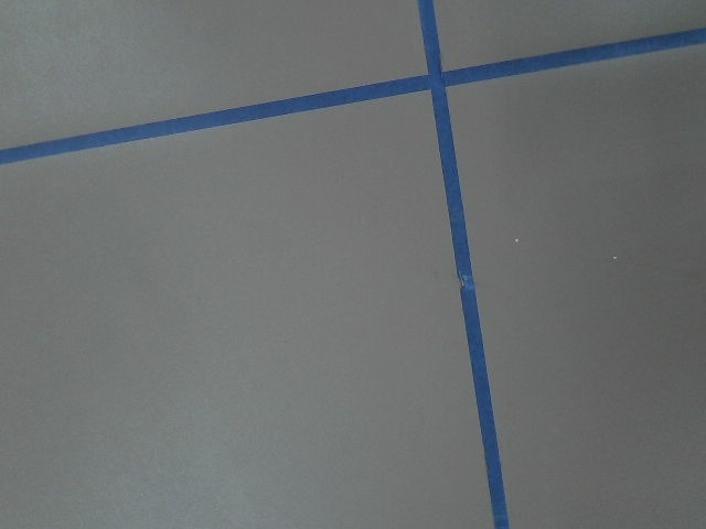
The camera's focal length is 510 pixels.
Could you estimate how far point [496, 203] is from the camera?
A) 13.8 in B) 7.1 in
A
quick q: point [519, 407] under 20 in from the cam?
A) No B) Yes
B
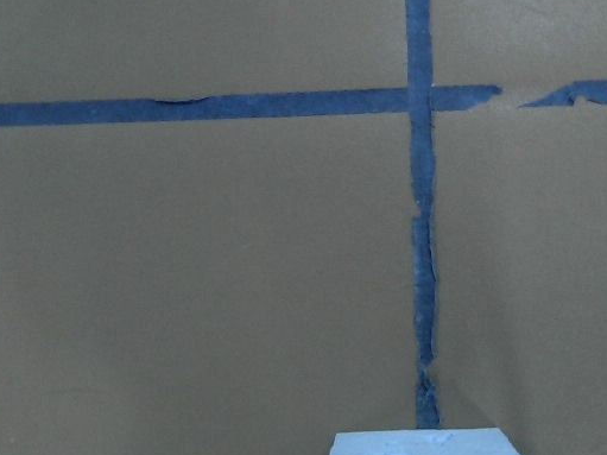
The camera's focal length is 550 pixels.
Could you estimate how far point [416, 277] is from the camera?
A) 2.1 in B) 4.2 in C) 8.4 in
C
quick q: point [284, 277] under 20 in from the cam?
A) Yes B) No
A
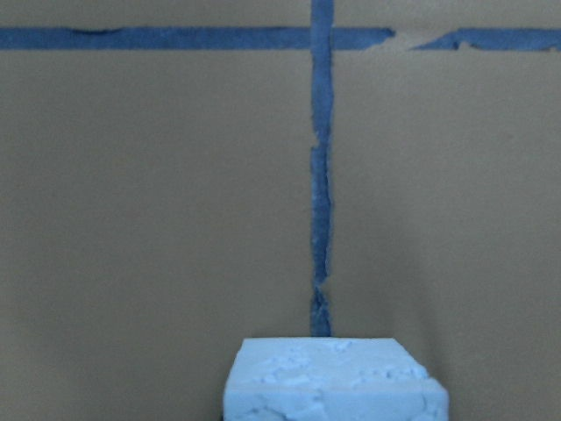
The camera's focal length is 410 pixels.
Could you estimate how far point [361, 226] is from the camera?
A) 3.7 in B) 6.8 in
B
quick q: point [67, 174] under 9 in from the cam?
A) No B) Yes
B
